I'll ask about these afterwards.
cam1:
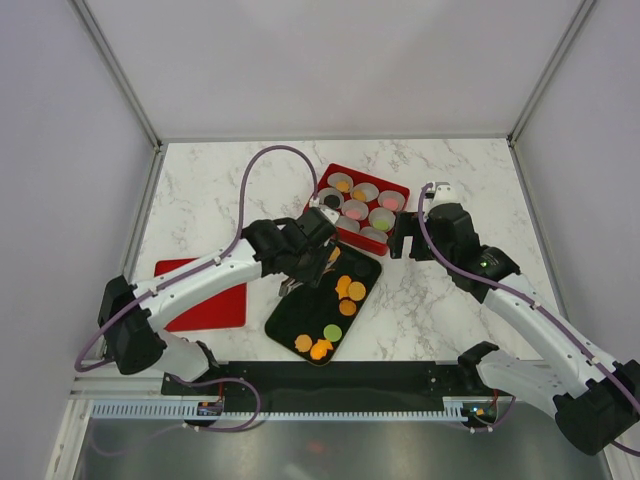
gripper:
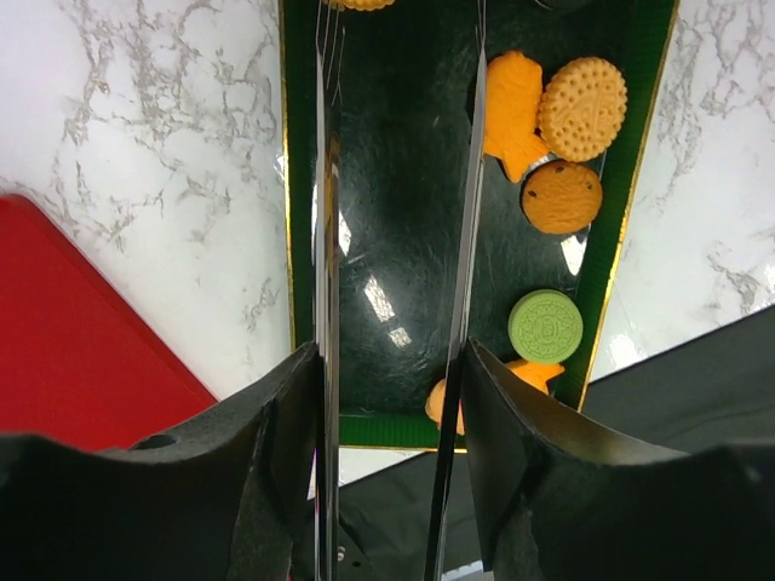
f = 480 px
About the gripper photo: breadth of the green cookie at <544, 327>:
4.5 cm.
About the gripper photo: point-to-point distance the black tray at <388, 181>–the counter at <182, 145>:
11.5 cm.
